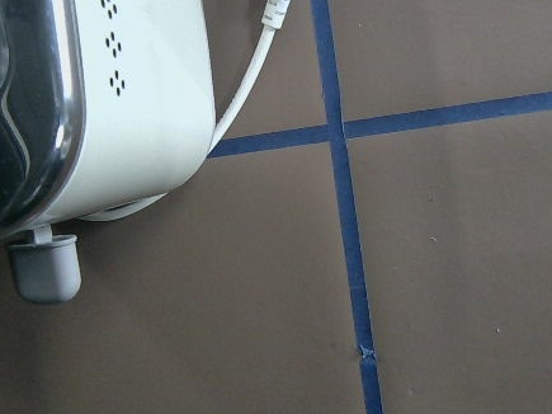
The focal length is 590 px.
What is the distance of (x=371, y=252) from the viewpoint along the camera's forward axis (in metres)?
0.347

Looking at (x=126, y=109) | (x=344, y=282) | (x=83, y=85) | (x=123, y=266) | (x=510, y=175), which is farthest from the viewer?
(x=123, y=266)

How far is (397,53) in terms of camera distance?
331mm

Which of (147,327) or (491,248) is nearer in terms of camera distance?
(491,248)

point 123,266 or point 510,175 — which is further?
point 123,266

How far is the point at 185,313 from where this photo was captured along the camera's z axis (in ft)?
1.218

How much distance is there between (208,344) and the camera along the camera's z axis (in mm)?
371

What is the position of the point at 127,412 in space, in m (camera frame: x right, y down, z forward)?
(-0.096, 0.133, 0.386)

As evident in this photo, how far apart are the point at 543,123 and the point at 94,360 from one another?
0.309 m

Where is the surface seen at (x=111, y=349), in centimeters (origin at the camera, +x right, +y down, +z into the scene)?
(-10.6, 9.2, 38.3)

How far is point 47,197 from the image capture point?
0.184 metres

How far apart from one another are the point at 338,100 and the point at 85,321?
0.699 feet

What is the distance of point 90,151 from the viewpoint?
0.192m

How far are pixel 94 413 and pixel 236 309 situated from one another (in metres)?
0.121

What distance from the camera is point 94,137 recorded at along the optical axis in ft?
0.630

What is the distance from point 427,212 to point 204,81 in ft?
0.477

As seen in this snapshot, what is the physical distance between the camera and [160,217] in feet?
1.204

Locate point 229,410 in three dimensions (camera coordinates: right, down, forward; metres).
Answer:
(-0.029, 0.128, 0.374)

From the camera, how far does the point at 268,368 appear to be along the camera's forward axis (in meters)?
0.366

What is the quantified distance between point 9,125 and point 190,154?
0.435ft

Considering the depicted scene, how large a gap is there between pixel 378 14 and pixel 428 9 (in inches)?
1.07

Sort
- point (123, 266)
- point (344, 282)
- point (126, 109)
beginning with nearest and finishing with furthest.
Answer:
point (126, 109) < point (344, 282) < point (123, 266)

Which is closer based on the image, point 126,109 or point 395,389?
point 126,109
